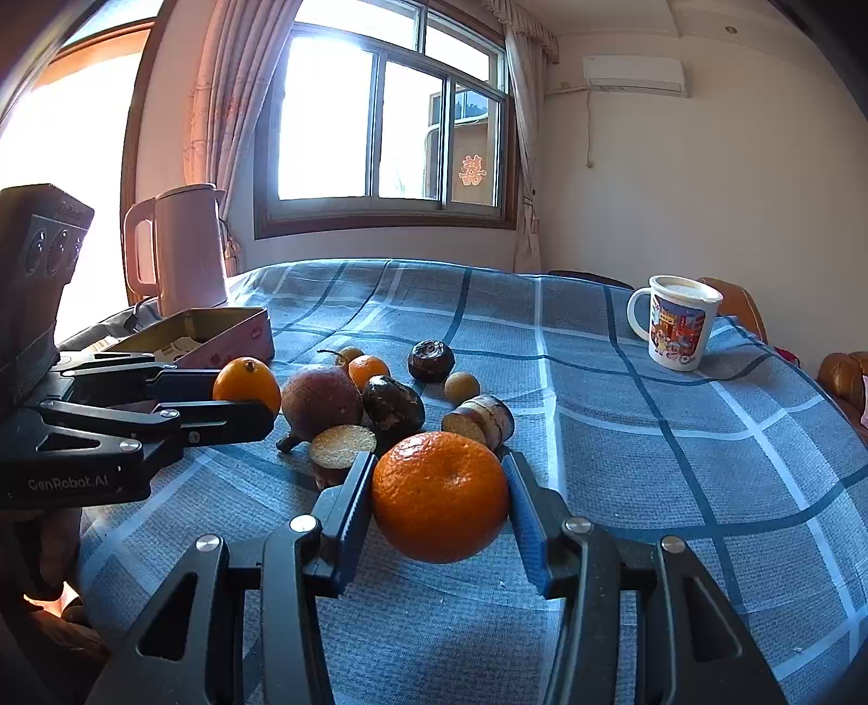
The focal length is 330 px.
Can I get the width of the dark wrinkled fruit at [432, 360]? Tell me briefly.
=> Roughly 4 cm.
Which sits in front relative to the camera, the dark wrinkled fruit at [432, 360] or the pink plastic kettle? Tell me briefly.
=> The dark wrinkled fruit, by the look of it.
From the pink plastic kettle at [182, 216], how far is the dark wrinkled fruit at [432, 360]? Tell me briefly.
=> My estimate is 48 cm.
